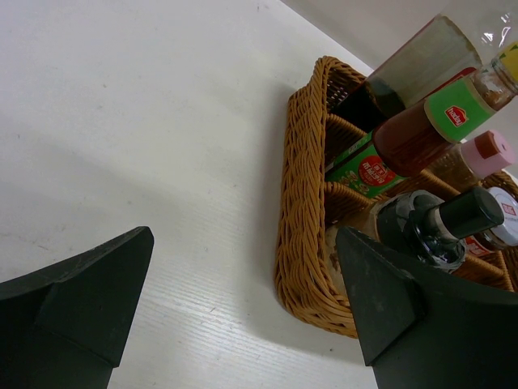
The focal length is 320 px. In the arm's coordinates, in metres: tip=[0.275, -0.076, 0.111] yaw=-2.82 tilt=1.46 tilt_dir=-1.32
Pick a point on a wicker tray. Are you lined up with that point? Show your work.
Wicker tray: pixel (317, 134)
Where the gripper would land if it went straight down: (174, 287)
Offset right in the picture ≈ 0.087 m
Offset up in the picture ≈ 0.129 m
Picture right, in the arm's axes = (cos(yaw), sin(yaw)) = (cos(-2.82), sin(-2.82)) = (-0.949, -0.316)
Picture up, in the arm's axes = (-sin(yaw), cos(yaw)) = (0.316, -0.949)
Move = offset right × picture right + offset up × picture up = 0.087 × (-0.949, -0.316) + 0.129 × (0.316, -0.949) = (-0.042, -0.150) m
Goal = tip + move = (0.275, -0.076) + (-0.042, -0.150) = (0.233, -0.226) m
Length of the move = √((-0.042)² + (-0.150)²) = 0.156 m
Lined up (within 0.02 m)? 0.156 ≥ 0.02, so no
